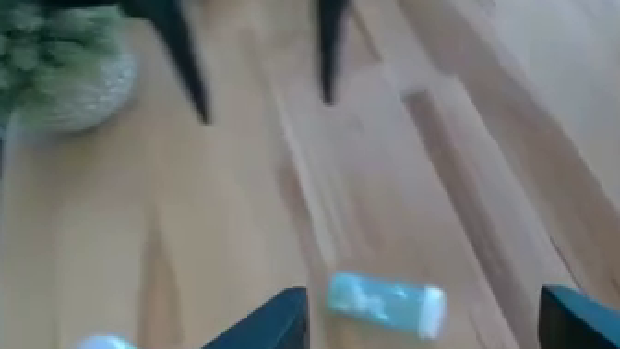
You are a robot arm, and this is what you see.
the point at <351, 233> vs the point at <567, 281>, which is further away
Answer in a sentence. The point at <351, 233> is the farther one.
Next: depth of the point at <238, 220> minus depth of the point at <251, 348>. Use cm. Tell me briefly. About 33.2 centimeters further away.
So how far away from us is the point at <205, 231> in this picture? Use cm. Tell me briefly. Roughly 41.2 centimeters from the viewpoint.
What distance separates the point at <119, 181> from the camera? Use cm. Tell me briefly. Depth: 46.3 centimeters.
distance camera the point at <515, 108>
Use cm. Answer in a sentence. It's about 40.2 centimeters away.
